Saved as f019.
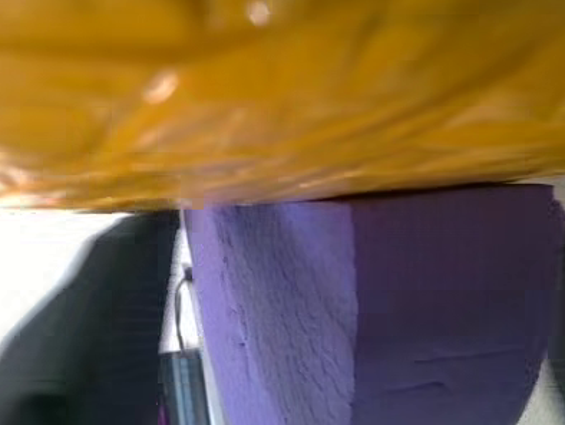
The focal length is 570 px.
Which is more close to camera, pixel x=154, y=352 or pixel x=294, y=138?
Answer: pixel x=294, y=138
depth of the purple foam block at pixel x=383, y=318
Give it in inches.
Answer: ~2.5 inches
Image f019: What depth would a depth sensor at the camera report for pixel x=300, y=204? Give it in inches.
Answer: ~2.8 inches
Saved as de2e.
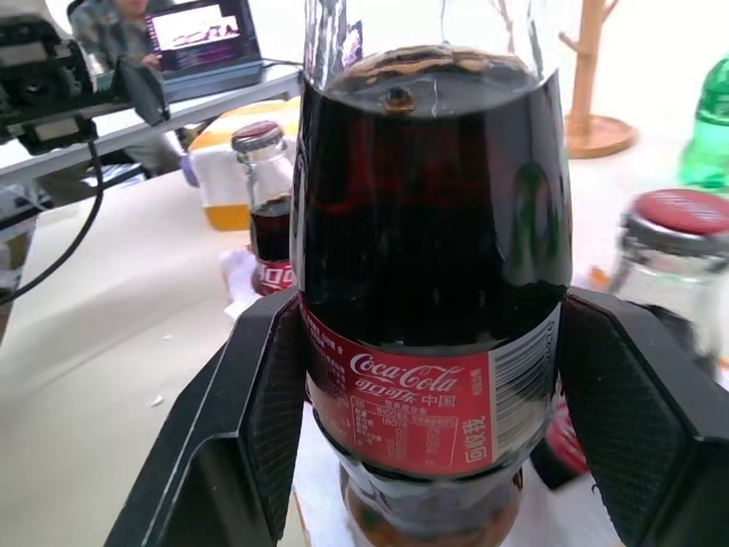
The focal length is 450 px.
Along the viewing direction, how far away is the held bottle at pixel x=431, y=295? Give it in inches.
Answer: ~2.5 inches
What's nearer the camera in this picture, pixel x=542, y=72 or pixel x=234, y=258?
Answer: pixel x=542, y=72
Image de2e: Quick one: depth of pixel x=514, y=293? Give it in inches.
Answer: ~2.6 inches
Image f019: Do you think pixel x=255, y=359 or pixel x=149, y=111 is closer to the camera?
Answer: pixel x=149, y=111
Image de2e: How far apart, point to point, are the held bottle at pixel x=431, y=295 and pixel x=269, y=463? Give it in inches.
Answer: ~1.3 inches
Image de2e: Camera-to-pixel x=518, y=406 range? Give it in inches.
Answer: ~2.9 inches
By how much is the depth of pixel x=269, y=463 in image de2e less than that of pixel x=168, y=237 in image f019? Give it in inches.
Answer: 0.9 inches
